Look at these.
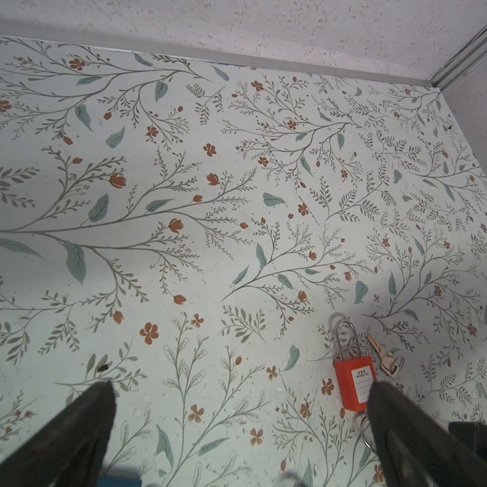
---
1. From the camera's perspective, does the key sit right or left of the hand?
right
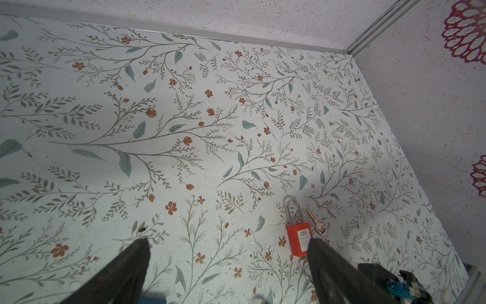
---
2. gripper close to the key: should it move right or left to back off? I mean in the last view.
left
